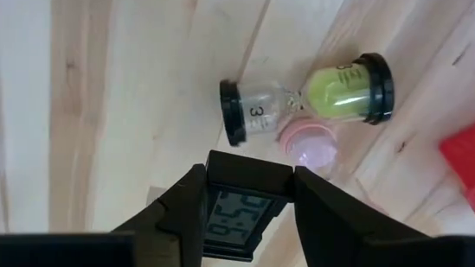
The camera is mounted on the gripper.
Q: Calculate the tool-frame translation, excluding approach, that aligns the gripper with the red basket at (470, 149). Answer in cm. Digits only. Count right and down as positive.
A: 16.8, 2.9
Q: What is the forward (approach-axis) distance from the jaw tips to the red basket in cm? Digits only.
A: 8.9
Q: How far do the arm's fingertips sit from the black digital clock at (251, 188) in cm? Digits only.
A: 1.0
